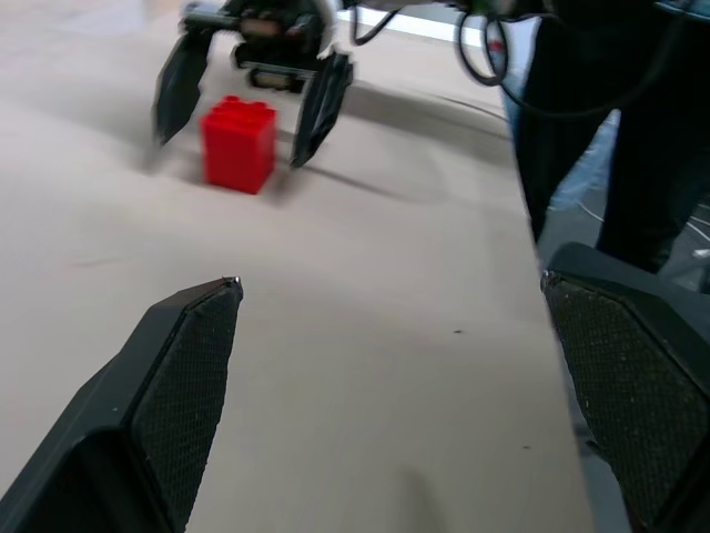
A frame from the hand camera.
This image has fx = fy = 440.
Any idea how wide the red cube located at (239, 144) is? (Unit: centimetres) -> 3.7 cm
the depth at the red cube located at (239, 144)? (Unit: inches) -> 8.7 in
